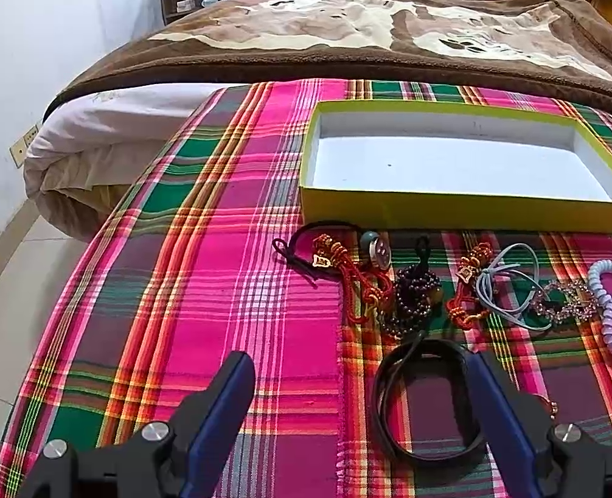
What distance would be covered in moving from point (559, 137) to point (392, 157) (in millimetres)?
195

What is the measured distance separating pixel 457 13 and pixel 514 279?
1516 mm

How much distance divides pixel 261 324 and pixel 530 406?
15.4 cm

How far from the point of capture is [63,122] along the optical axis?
0.58 metres

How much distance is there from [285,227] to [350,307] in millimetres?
83

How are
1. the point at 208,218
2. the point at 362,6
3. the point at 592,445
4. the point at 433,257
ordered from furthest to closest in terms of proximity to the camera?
1. the point at 362,6
2. the point at 208,218
3. the point at 433,257
4. the point at 592,445

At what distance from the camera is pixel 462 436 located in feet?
0.48

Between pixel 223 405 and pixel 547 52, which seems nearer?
pixel 223 405

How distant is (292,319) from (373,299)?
4.6 centimetres

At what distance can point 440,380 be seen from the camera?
17.1 cm

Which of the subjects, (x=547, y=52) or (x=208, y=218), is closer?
(x=208, y=218)

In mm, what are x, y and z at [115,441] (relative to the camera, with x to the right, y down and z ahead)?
(-102, 97, 158)

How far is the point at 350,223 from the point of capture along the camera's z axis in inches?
9.73

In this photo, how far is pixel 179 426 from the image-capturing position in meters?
0.08

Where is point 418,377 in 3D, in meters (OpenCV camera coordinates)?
(0.055, 0.065, 0.173)

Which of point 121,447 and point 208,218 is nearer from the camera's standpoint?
point 121,447

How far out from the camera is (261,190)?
29.6cm

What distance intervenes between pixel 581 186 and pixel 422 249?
21.2 cm

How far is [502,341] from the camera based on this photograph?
0.594 feet

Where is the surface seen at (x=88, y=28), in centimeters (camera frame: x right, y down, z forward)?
(-111.2, -106.5, 137.7)

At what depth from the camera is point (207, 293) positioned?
0.22 metres

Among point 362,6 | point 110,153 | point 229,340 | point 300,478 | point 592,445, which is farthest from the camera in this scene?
point 362,6

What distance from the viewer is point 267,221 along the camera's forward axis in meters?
0.27
